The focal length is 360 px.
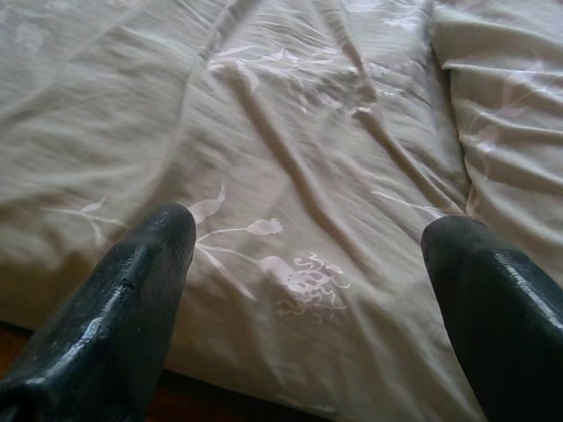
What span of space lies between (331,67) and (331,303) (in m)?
0.270

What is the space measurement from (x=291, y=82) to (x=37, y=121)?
0.246 metres

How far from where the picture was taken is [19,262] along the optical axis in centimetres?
27.2

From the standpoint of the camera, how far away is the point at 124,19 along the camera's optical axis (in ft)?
1.285

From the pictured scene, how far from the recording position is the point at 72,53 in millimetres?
360

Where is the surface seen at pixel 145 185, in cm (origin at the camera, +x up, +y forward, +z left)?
(2.1, 29.9, 11.7)

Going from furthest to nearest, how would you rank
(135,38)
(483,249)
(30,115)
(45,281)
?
(135,38) > (30,115) > (45,281) > (483,249)

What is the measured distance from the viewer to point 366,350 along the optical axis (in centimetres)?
27.9

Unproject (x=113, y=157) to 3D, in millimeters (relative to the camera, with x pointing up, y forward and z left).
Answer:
(47, 309, 149)

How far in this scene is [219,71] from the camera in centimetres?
37.1

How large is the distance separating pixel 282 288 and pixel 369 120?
21.0cm

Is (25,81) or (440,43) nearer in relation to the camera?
(25,81)

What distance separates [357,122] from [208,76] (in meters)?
0.164

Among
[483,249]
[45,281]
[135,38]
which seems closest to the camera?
[483,249]

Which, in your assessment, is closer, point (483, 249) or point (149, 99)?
point (483, 249)

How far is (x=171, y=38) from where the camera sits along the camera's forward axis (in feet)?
1.271

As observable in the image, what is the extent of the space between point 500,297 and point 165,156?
295 millimetres

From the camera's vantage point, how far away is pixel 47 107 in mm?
325

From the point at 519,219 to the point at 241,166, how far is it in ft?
0.771

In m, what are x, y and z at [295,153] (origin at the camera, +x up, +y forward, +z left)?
(0.056, 0.343, -0.011)

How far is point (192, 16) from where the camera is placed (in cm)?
41.1

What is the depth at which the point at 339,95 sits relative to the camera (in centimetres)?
38.8

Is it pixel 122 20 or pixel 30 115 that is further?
pixel 122 20
